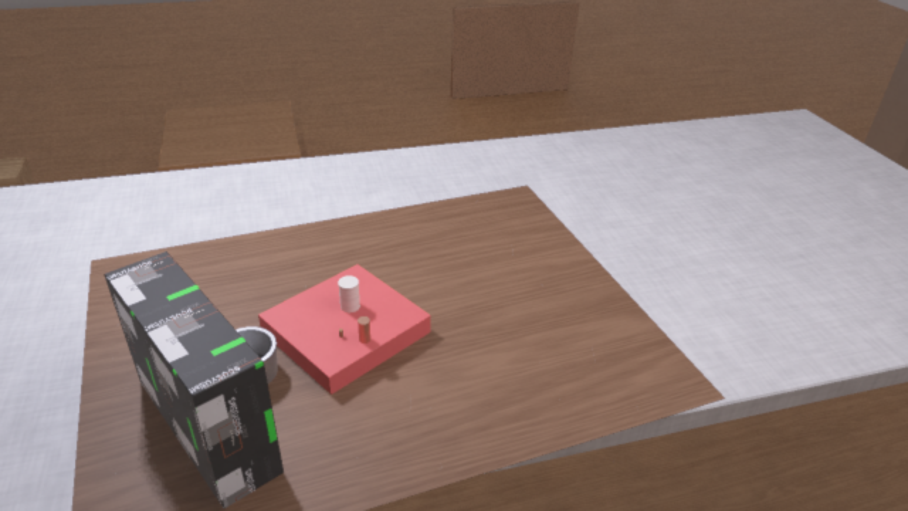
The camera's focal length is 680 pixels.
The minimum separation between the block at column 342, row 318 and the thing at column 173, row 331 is 0.070 metres.
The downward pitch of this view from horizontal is 36 deg.
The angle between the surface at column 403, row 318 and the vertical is 90 deg.
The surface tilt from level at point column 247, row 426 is 90 deg.
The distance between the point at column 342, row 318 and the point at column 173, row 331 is 0.208 metres.
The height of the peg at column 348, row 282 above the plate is 0.033 metres.
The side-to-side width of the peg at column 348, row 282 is 0.021 metres.
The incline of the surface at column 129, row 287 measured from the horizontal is 0 deg.
